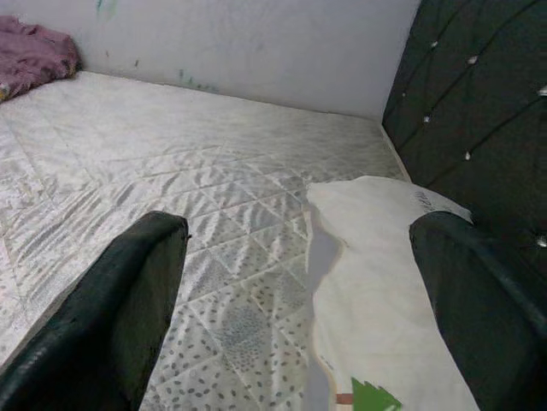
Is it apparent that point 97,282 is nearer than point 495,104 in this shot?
Yes

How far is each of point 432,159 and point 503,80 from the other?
10.31 inches

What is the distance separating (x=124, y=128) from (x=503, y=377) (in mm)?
1097

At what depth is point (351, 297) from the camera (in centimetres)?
42.9

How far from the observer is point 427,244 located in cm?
9.6

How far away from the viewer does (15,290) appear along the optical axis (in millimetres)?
513

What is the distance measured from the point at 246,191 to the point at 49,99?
77.9 cm

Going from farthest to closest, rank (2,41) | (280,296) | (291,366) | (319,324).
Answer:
(2,41) > (280,296) > (291,366) > (319,324)

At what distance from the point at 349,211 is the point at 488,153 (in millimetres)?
321

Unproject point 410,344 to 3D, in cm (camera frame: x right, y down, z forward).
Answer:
(14.0, 14.8, 35.9)

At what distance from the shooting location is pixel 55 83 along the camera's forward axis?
1.230m

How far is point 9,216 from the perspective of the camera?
2.112 ft

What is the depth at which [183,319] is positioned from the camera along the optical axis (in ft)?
1.681

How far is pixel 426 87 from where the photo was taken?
99.8 centimetres

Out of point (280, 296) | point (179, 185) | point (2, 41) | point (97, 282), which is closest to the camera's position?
point (97, 282)

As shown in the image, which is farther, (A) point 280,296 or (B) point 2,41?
(B) point 2,41

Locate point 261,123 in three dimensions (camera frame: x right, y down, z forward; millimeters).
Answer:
(-47, -268, 1197)

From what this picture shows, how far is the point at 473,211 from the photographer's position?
679mm

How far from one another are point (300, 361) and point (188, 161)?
590 mm

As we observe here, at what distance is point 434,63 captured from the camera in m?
0.966

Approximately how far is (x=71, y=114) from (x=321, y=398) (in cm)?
106.5

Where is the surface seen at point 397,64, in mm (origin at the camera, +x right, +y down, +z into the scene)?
(450, -506, 1283)

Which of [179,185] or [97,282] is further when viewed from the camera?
[179,185]
